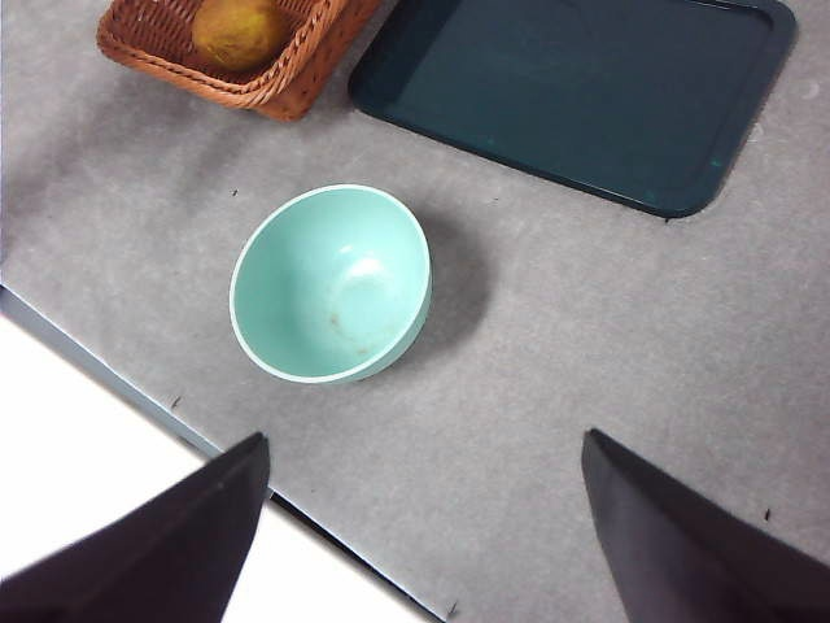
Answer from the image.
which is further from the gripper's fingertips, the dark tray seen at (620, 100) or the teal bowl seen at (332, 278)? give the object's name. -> dark tray
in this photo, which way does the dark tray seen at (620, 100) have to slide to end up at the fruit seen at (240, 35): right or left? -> left
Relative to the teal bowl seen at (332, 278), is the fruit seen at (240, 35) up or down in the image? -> up
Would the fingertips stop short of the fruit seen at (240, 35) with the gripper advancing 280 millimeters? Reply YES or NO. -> YES.
